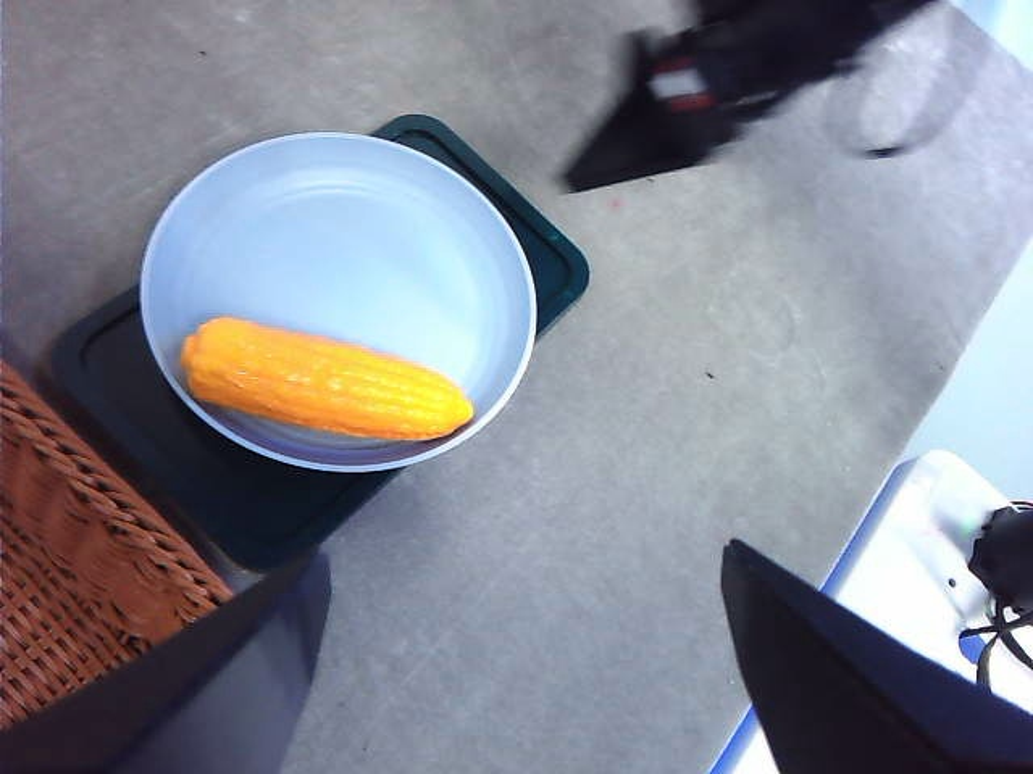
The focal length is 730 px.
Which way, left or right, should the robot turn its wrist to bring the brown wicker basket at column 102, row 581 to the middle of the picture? Left.
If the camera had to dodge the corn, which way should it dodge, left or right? Right.
